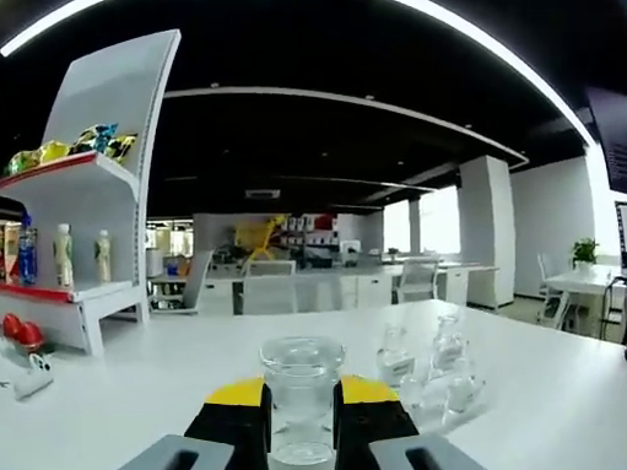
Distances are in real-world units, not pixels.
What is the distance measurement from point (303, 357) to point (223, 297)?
2.318 m

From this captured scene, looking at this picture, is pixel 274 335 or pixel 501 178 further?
pixel 501 178

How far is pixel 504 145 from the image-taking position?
3238mm

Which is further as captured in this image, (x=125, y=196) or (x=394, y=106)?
(x=394, y=106)

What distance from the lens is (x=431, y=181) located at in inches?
202.14

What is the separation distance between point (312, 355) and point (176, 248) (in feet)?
19.041

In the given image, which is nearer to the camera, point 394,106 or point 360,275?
point 360,275

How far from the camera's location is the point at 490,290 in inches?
133.77

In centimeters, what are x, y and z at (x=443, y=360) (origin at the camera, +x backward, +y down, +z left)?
(-32.7, 18.7, -20.2)

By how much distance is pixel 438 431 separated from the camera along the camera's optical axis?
0.263 m

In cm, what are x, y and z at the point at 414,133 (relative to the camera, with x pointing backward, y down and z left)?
(-347.1, -153.1, -151.0)

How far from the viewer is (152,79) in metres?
0.799

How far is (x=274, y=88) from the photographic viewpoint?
8.146 ft

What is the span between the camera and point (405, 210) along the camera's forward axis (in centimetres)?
565.5

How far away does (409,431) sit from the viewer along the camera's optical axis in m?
0.053

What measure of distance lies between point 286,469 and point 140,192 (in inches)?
38.39

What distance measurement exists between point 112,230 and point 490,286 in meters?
4.526
